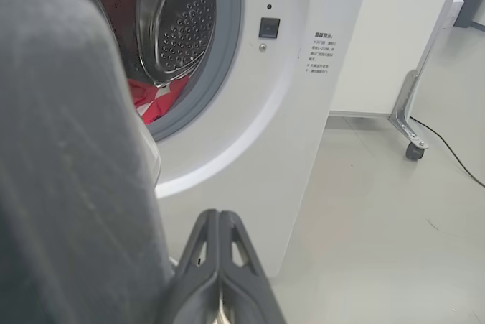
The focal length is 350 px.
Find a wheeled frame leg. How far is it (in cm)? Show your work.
Position in the image: (418, 146)
Endpoints: (402, 86), (412, 159)
Size in the image = √((412 − 402)² + (159 − 86)²) = 74 px
Physical size ≈ 22.7 cm
Distance from the camera = focal length × physical size / size in the image = 350 × 22.7 / 74 = 107.4 cm
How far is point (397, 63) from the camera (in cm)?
100.3
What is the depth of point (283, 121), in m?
0.410
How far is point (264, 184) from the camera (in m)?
0.465
